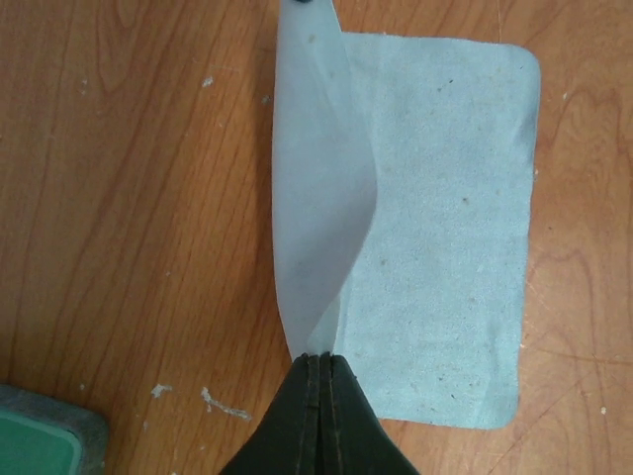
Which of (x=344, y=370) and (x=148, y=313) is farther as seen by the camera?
(x=148, y=313)

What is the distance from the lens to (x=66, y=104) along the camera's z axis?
0.484 feet

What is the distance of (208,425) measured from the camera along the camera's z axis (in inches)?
5.50

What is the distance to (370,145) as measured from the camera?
0.141 meters

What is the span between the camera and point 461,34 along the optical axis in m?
0.144

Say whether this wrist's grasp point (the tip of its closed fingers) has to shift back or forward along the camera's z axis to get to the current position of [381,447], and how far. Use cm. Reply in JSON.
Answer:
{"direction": "back", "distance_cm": 3.9}

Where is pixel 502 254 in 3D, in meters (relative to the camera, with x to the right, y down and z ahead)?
(0.068, 0.006, 0.139)

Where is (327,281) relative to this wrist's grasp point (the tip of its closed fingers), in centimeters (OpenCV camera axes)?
(0.4, -2.0, 4.4)

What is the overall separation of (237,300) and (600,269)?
132mm

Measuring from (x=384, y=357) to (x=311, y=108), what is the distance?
9.3 centimetres

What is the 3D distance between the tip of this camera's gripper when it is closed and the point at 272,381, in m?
0.051

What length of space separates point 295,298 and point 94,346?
0.254ft

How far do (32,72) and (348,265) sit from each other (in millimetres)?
143

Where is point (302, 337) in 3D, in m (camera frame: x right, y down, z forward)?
(-0.004, 0.035, 0.137)

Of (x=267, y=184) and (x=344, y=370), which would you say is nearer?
(x=344, y=370)

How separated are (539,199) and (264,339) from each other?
0.370 feet

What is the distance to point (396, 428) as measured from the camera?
138mm

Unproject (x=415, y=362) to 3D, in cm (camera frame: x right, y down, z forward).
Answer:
(3.7, 4.4, 13.8)

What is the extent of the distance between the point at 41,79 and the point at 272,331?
132 mm

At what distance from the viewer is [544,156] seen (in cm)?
14.1

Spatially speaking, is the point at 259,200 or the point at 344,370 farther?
the point at 259,200

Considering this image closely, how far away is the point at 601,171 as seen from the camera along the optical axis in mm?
140

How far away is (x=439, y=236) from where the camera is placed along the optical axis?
14.0cm

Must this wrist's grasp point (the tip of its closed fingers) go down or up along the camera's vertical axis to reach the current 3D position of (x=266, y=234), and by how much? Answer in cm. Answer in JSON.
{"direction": "up", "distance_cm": 3.7}

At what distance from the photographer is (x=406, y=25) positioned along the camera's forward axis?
145 mm
